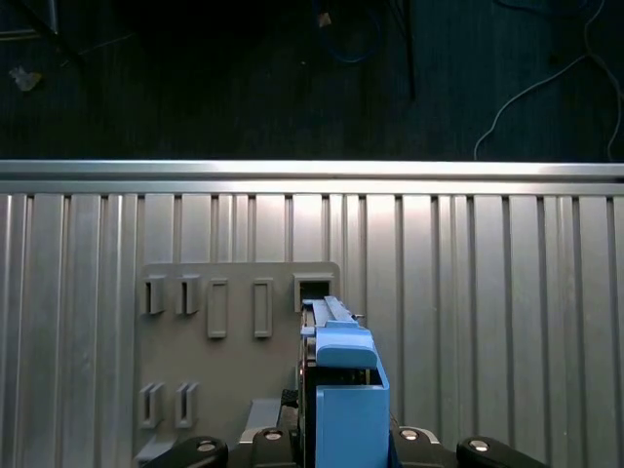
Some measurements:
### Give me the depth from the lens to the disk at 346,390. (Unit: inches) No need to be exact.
Estimated at 4 inches.

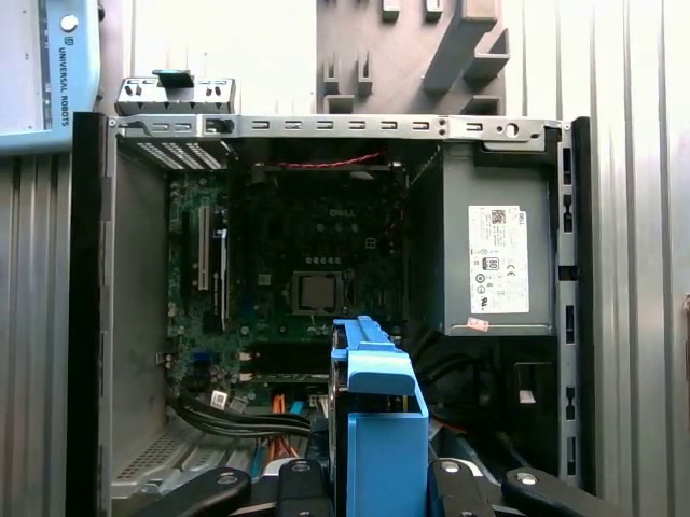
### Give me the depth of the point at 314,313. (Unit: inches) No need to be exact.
Estimated at 17 inches.

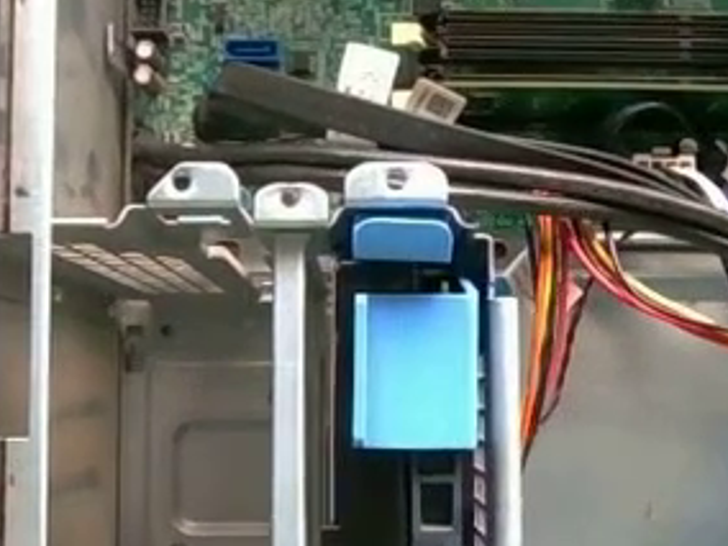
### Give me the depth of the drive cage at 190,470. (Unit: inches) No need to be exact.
Estimated at 13 inches.

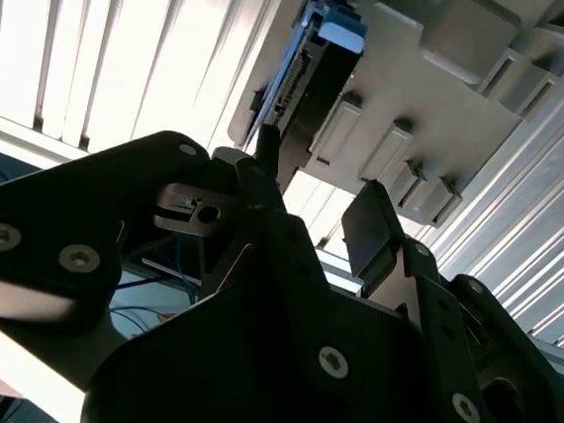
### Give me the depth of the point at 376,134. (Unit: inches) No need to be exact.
Estimated at 12 inches.

